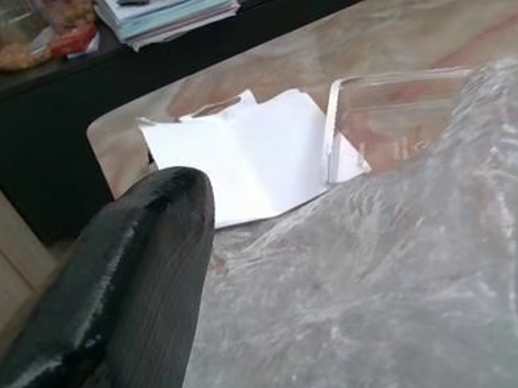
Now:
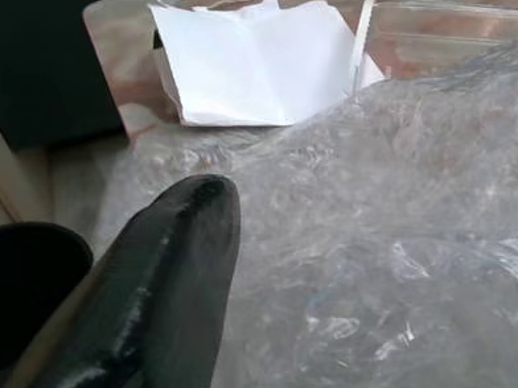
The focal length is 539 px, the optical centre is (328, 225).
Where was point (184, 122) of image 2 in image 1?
hidden
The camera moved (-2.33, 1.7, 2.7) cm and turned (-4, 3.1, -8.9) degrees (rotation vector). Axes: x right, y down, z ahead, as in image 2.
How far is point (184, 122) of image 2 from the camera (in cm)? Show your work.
Match in image 1: hidden, so can't triangulate
Depth: about 25.2 cm
